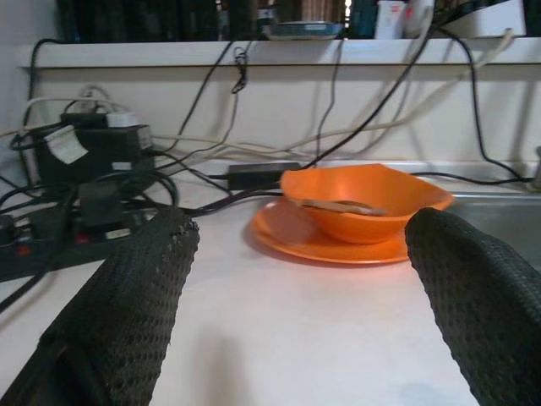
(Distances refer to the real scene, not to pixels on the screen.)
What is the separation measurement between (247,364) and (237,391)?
2.2 centimetres

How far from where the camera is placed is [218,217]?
0.483 m

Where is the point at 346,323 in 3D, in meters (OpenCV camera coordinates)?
(0.060, 0.097, 0.278)

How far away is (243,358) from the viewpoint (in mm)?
249

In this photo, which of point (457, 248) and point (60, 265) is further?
point (60, 265)

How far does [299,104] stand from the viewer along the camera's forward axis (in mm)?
601

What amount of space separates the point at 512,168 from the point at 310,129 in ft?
1.207

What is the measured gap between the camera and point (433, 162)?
2.033 ft

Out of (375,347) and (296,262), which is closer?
(375,347)

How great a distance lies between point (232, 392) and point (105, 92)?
0.599 meters

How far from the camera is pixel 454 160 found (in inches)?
24.43

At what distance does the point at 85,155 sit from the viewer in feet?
1.739

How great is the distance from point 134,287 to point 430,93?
62.8 centimetres

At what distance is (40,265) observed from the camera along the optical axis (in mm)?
351

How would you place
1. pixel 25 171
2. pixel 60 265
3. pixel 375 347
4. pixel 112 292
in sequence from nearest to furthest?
pixel 112 292 < pixel 375 347 < pixel 60 265 < pixel 25 171

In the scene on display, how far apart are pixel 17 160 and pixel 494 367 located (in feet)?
2.249

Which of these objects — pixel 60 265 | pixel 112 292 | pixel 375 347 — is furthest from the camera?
pixel 60 265

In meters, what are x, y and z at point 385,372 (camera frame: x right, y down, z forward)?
(0.077, 0.115, 0.233)

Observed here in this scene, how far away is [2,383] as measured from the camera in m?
0.233

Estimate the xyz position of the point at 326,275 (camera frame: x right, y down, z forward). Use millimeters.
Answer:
(54, 71, 342)

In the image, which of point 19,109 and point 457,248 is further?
point 19,109

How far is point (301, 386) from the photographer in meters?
0.225

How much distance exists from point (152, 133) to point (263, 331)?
48.6 cm
